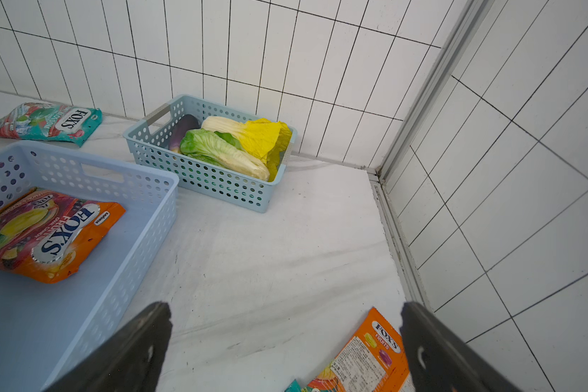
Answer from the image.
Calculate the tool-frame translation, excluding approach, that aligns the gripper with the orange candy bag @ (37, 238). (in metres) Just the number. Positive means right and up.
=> [-0.330, -0.119]
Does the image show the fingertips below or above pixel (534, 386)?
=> above
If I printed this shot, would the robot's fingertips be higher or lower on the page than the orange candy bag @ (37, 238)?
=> lower
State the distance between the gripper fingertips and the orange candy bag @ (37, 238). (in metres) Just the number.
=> 0.396
